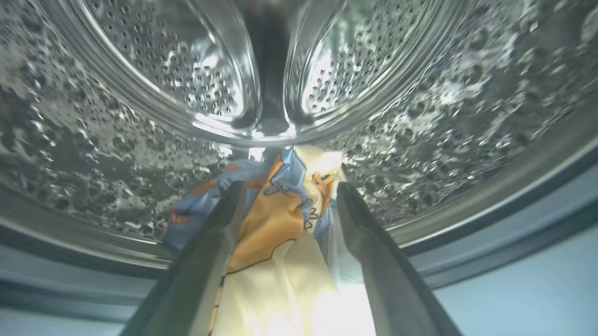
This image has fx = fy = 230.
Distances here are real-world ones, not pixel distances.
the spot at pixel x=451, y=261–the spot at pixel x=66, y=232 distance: 217mm
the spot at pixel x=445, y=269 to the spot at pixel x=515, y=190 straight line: 51mm
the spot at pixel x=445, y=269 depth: 116mm
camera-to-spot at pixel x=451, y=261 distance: 115mm
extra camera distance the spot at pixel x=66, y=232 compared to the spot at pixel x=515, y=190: 26mm
